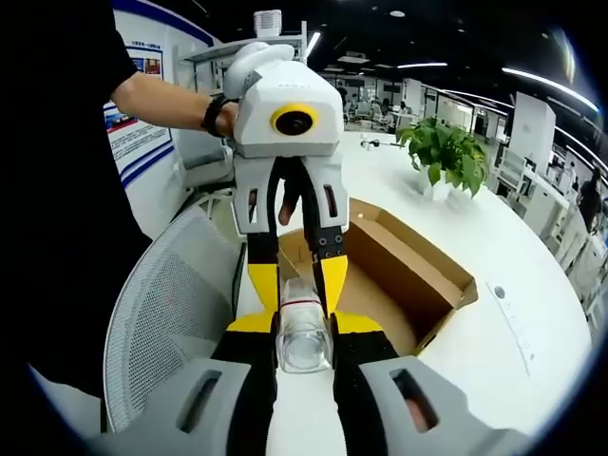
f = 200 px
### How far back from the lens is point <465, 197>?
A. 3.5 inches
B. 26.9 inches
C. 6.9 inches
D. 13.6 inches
B. 26.9 inches

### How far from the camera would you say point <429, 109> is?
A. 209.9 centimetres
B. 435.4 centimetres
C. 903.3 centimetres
B. 435.4 centimetres

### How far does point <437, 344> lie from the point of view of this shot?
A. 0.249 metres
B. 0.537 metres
A. 0.249 metres

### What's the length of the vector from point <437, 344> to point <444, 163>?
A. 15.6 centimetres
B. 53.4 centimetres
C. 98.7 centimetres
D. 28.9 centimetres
B. 53.4 centimetres

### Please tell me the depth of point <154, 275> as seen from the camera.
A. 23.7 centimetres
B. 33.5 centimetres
A. 23.7 centimetres

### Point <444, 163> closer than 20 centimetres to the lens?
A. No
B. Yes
A. No

